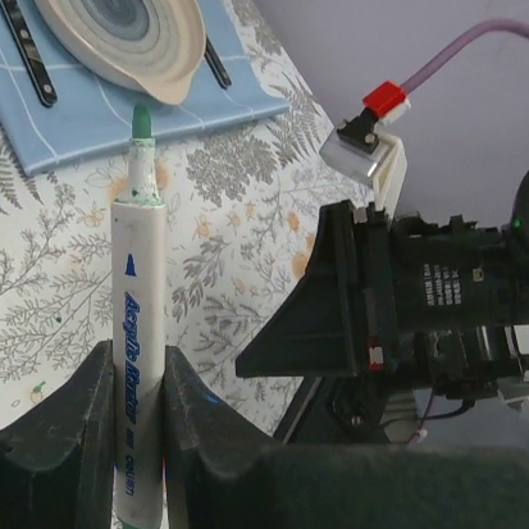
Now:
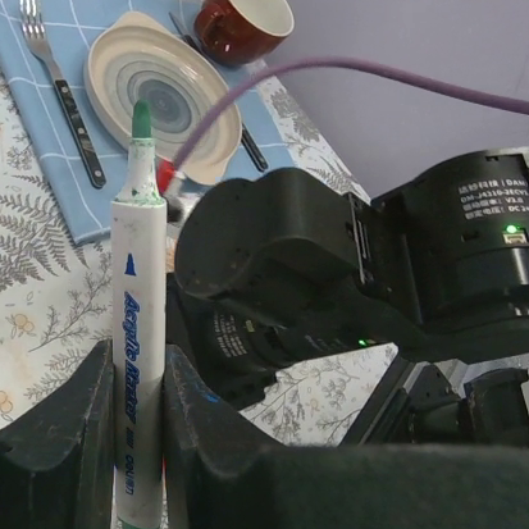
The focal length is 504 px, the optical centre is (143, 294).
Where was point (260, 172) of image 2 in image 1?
[223, 89]
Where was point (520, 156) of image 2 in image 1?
moved
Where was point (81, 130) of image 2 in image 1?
[24, 32]
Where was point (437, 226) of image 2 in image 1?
moved
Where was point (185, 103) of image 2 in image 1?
[142, 4]
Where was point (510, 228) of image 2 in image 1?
moved
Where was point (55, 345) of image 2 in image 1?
[11, 296]
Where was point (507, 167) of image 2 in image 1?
moved
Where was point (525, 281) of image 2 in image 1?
moved
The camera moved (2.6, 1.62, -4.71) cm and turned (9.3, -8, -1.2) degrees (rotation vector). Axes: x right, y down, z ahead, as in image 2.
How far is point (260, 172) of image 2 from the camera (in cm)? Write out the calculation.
Same point in image 1: (223, 89)
Lens distortion: small
With the camera's turn undone = (223, 89) rotated by (-9.3, 8, 1.2) degrees = (295, 177)
Shift in x = 295 − 260 = 35 px
Pixels from centre = 295 − 143 = 152 px
Depth = (focal length × move right − pixels from centre × move ahead) ÷ shift = (504 × 2.6 − 152 × (-4.71)) ÷ 35 = (1310.4 − (-715.92)) ÷ 35 = 2026.32 ÷ 35 = 57.9 cm
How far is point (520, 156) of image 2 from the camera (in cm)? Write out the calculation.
Same point in image 1: it moved, so can't triangulate
Depth ≈ 20.3 cm
